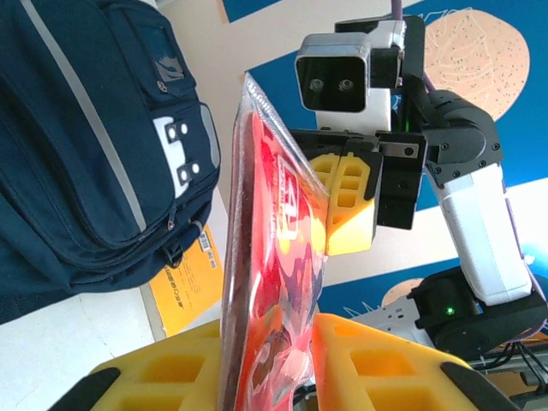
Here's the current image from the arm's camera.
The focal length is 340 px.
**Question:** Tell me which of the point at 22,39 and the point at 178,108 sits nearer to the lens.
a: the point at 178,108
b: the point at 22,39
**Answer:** b: the point at 22,39

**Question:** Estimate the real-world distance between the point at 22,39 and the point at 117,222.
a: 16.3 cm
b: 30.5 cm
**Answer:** a: 16.3 cm

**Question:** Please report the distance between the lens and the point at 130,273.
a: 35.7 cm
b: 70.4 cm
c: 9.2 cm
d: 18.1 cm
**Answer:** a: 35.7 cm

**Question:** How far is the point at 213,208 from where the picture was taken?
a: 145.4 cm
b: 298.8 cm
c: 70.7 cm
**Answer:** c: 70.7 cm

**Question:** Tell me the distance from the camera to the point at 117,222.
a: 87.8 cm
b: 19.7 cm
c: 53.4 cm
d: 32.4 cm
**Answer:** d: 32.4 cm

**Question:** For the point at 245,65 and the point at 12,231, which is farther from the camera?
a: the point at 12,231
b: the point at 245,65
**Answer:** b: the point at 245,65

